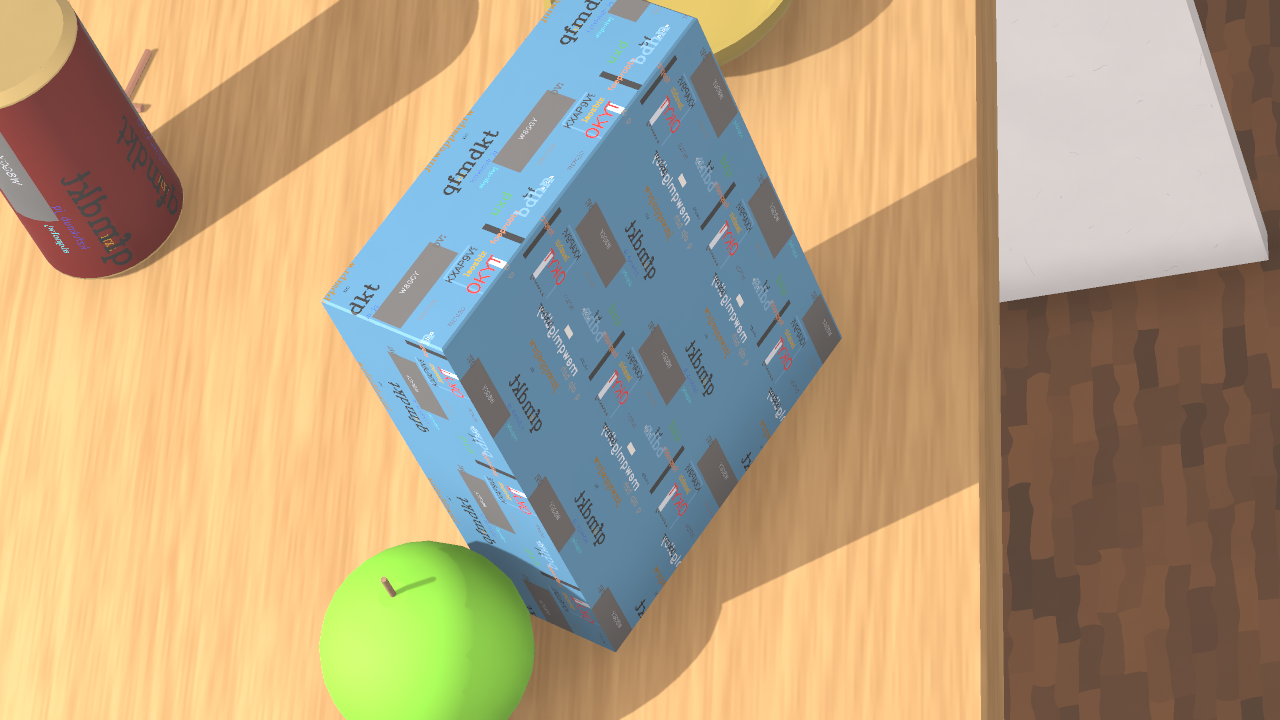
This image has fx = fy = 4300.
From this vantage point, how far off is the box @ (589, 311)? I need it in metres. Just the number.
1.5
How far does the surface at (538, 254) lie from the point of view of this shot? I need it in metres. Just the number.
1.5
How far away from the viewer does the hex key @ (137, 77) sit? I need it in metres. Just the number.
1.9
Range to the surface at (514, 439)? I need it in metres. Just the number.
1.5
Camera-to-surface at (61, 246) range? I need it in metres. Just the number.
1.8
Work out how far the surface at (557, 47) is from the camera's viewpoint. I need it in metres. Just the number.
1.5
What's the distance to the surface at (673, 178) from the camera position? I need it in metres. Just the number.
1.6
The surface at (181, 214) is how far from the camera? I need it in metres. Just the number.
1.8
